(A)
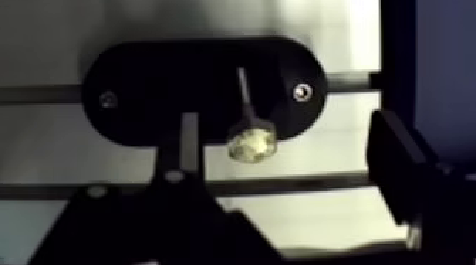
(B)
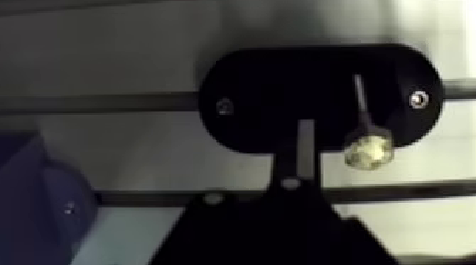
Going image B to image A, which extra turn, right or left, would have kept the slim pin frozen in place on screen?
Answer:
Left.
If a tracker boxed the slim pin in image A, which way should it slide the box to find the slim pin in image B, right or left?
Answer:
Right.
